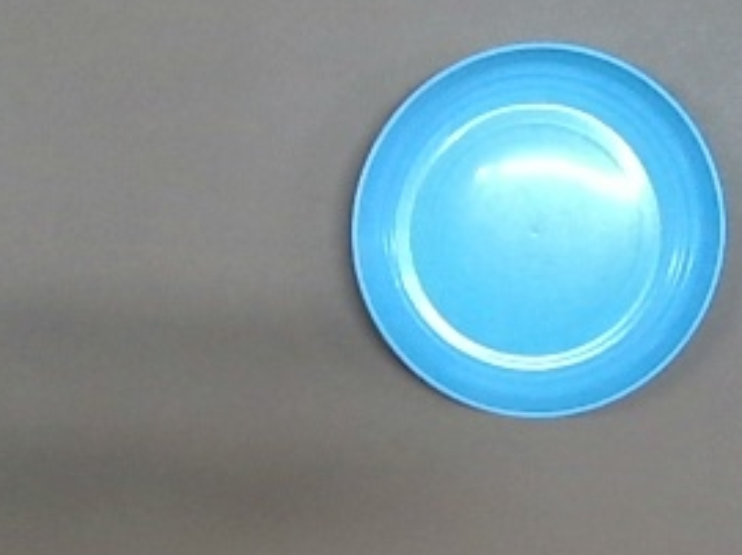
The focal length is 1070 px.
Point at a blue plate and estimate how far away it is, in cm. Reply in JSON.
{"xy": [540, 207], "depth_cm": 57.9}
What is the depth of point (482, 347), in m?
0.589
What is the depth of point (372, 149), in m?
0.555
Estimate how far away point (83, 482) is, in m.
0.607
